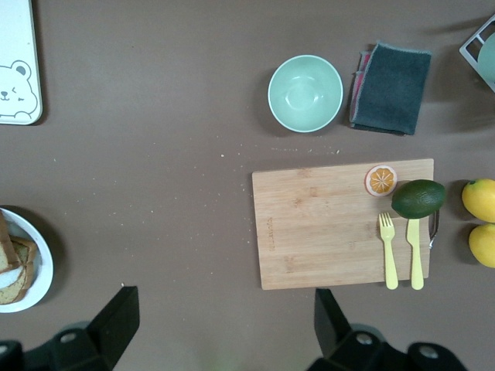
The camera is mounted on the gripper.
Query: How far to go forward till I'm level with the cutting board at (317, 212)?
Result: 38.9 cm along the approach axis.
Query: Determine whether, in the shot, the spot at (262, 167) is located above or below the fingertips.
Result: The spot at (262, 167) appears above the fingertips in the shot.
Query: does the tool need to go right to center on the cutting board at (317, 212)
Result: yes
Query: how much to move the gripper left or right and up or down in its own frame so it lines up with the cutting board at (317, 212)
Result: Shift 14.1 cm right and 3.4 cm down.
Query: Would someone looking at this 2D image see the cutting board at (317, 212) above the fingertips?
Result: Yes.
